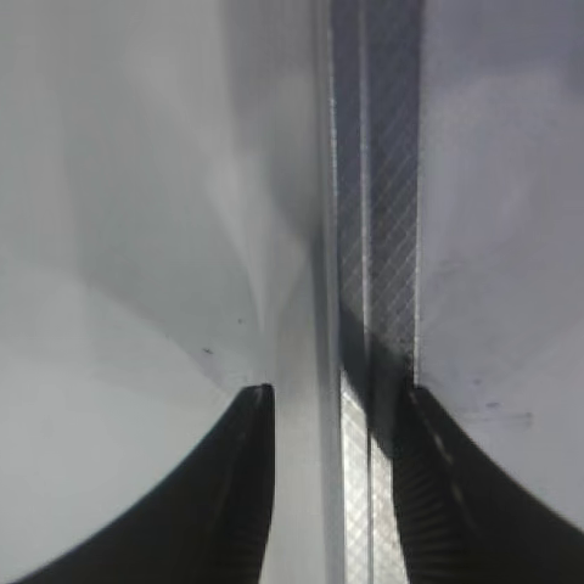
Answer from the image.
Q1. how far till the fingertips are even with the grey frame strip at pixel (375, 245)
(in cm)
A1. 1.2 cm

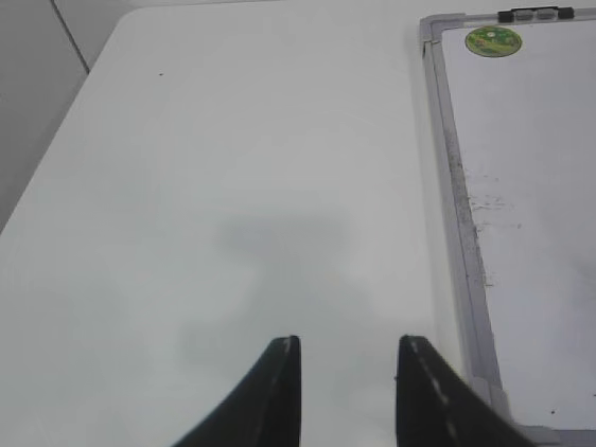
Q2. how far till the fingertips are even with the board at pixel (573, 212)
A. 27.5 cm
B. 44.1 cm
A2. A

